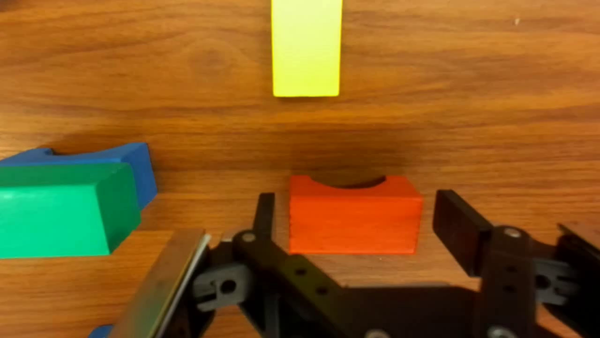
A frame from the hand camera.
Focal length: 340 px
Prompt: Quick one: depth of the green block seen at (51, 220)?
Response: 12.6 centimetres

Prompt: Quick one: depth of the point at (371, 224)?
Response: 16.0 centimetres

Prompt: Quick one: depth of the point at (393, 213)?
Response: 15.8 centimetres

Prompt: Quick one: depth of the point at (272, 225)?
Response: 13.6 centimetres

